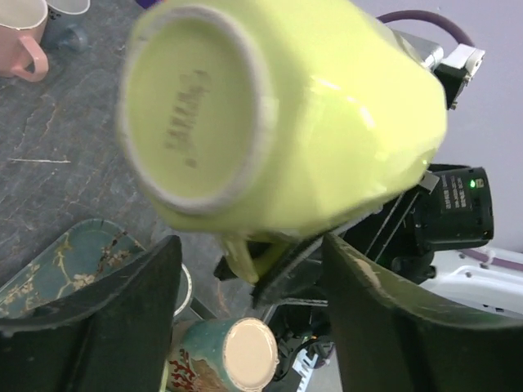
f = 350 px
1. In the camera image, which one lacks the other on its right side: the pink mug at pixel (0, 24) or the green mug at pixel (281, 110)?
the green mug
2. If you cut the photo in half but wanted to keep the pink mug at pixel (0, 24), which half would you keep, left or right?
left
